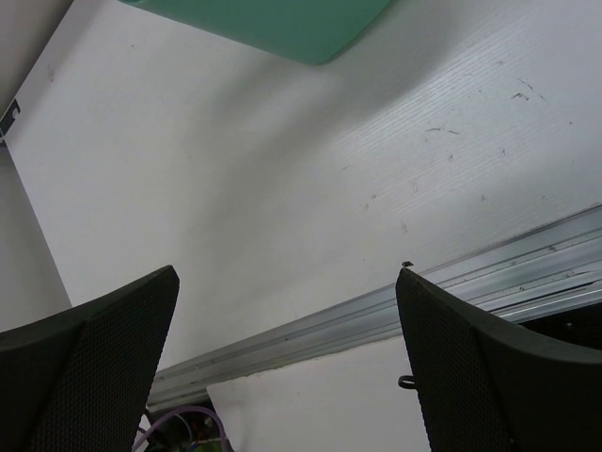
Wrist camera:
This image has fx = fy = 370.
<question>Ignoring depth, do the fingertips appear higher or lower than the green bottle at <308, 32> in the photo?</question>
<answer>In the photo, the fingertips appear lower than the green bottle at <308, 32>.</answer>
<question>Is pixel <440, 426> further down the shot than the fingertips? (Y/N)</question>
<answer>Y.</answer>
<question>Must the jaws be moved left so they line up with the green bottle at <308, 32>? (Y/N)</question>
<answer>N.</answer>
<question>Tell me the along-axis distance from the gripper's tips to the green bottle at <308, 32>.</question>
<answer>That'd be 309 millimeters.</answer>
